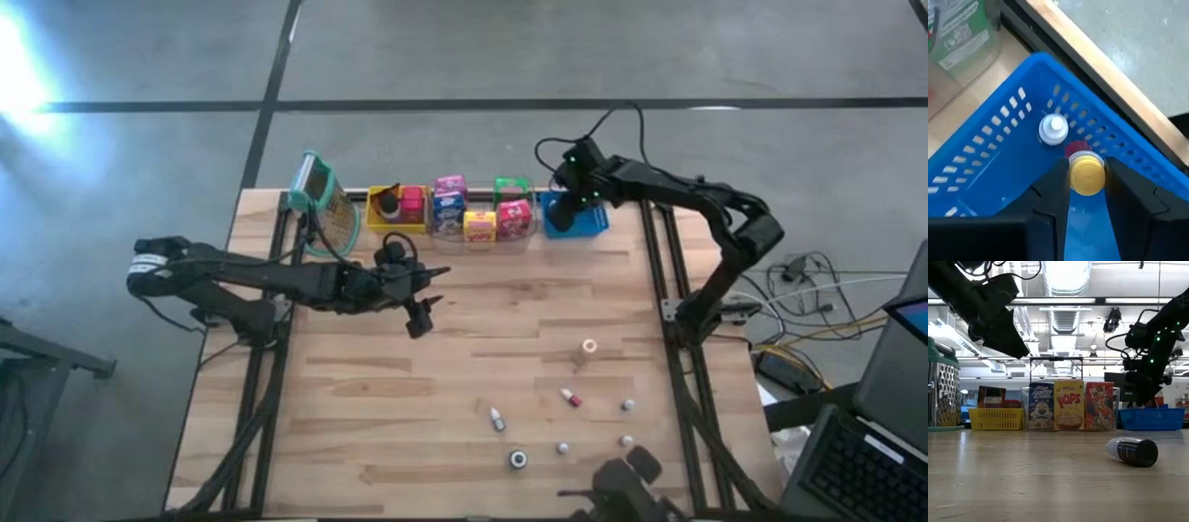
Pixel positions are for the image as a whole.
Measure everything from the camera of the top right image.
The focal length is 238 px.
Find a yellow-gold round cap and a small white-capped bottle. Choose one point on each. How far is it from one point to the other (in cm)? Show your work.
Yellow-gold round cap: at (1087, 175), depth ≈ 9.9 cm
Small white-capped bottle: at (1052, 130), depth ≈ 15.3 cm
Gap across the image ≈ 2.6 cm
Depth gap = 15.3 - 9.9 = 5.4 cm
Straight-line distance = √(gap across the image² + depth gap²) = √(2.6² + 5.4²) = 6.0 cm
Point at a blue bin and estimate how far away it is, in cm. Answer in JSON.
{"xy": [976, 195], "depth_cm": 16.1}
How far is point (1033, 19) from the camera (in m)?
0.17
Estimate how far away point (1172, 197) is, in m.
0.07
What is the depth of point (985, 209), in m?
0.16
